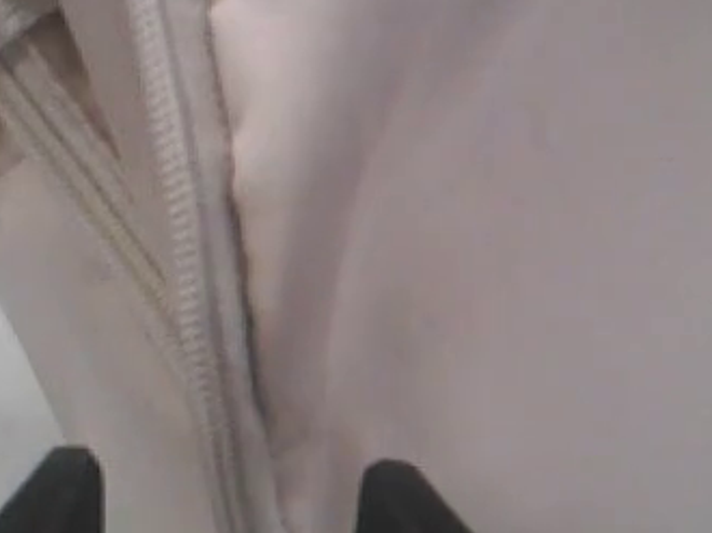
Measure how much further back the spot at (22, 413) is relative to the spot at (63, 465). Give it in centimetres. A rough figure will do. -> 19
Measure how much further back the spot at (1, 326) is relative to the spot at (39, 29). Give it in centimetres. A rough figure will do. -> 14
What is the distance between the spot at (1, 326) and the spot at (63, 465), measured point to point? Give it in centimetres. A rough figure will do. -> 20
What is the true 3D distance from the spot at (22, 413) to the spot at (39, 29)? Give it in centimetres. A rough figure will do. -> 16
